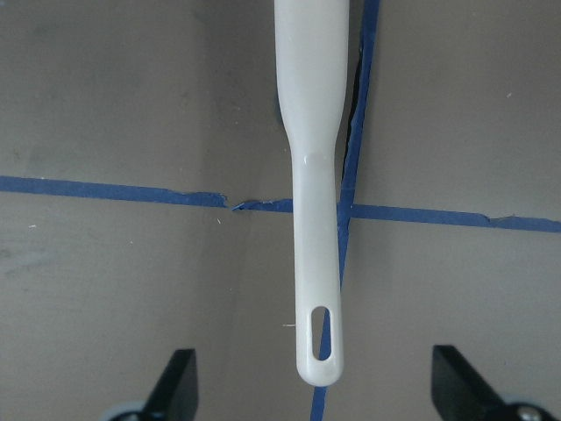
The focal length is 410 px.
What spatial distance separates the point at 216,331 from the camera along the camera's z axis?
11.59 inches

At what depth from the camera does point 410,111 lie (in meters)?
0.273

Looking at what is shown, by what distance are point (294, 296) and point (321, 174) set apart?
11.3 centimetres

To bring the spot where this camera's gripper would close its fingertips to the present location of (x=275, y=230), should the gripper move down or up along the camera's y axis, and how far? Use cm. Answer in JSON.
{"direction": "up", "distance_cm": 4.4}

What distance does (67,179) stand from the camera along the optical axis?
0.857 feet

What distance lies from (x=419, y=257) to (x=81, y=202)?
23.7 centimetres

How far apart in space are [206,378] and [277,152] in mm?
175

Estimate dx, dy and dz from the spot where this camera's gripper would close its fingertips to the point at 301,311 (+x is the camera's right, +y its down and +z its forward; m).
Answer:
(-0.002, -0.006, 0.053)

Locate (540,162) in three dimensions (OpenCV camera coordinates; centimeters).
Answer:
(18.3, -3.3, 29.1)

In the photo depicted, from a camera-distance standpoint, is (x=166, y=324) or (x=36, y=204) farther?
(x=166, y=324)

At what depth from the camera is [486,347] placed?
319 mm

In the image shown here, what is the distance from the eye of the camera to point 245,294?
0.290 m

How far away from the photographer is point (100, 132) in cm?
25.7

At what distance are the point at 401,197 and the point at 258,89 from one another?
0.123m

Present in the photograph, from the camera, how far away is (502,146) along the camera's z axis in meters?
0.285

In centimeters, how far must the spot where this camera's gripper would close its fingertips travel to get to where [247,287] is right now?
13.5

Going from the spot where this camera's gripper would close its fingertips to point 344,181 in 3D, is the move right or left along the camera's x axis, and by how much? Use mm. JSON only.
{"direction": "right", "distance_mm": 29}

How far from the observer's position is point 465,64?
0.270 meters

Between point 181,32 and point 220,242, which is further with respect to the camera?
point 220,242

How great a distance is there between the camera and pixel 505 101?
0.913 feet

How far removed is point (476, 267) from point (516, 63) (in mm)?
146

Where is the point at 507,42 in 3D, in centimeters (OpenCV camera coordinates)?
(14.8, -11.0, 26.9)

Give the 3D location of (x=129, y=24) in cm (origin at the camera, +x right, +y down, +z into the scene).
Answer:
(-9.5, -11.2, 24.6)

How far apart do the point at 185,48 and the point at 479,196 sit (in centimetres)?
22.4

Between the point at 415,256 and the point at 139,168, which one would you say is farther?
the point at 415,256
